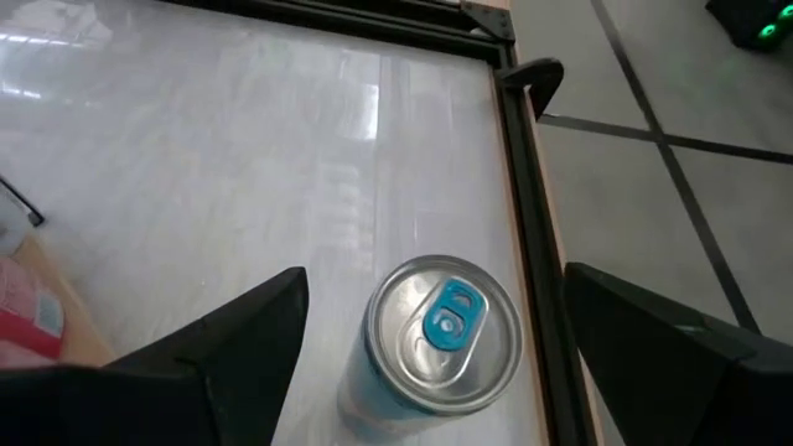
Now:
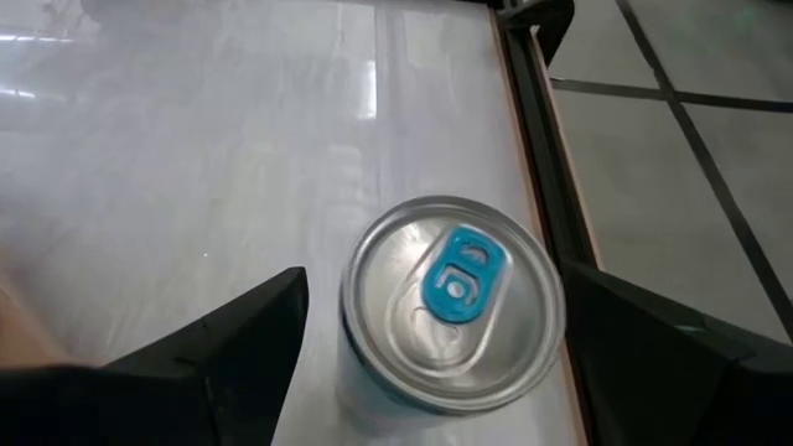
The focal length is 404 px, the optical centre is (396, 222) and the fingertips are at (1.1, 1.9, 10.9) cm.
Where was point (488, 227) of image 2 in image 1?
[473, 279]
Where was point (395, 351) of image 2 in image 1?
[403, 368]
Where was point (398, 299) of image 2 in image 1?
[405, 330]
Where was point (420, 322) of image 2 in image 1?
[420, 348]
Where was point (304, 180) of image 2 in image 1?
[305, 195]
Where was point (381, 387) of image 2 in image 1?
[390, 395]
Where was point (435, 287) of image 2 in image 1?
[432, 323]
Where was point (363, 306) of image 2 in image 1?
[380, 335]
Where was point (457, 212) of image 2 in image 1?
[451, 267]
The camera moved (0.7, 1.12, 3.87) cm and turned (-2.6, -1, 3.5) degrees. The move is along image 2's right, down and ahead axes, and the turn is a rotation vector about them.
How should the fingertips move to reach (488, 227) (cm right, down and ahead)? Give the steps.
Match in image 1: (473, 279)
Lens distortion: small
Without the rotation = (473, 279) rotated by (2.6, 1, -3.5) degrees = (483, 256)
Parallax in y = 256 - 227 = 29 px
Pixels from centre = 256 - 222 = 34 px
Depth = (focal length × move down - pixels from centre × move ahead) / parallax = (404 × 1.12 - 34 × 3.87) / 29 = (452.48 - 131.58) / 29 = 320.9 / 29 = 11.1 cm
Right of the camera = (x - centre x) × depth / focal length = (488 - 396) × 11.1 / 404 = 2.5 cm
Down from the camera = (y - centre y) × depth / focal length = (227 - 222) × 11.1 / 404 = 0.1 cm
From the fingertips = (right, down, depth) - fingertips = (2.5, 0.1, 11.1) - (1.1, 1.9, 10.9) = (1.4, -1.8, 0.2) cm
Between the fingers? maybe
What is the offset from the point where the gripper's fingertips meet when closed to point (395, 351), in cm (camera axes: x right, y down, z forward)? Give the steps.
Match in image 1: (403, 368)
Lens distortion: small
Without the rotation = (403, 368) rotated by (2.6, 1, -3.5) degrees = (418, 347)
Parallax in x = 418 - 395 = 23 px
Pixels from centre = 418 - 396 = 22 px
Depth = (focal length × move right - pixels from centre × move ahead) / parallax = (404 × 0.7 - 22 × 3.87) / 23 = (282.8 - 85.14) / 23 = 197.66 / 23 = 8.6 cm
Right of the camera = (x - centre x) × depth / focal length = (395 - 396) × 8.6 / 404 = 0.0 cm
Down from the camera = (y - centre y) × depth / focal length = (351 - 222) × 8.6 / 404 = 2.7 cm
From the fingertips = (right, down, depth) - fingertips = (0.0, 2.7, 8.6) - (1.1, 1.9, 10.9) = (-1.1, 0.8, -2.3) cm
Between the fingers? yes
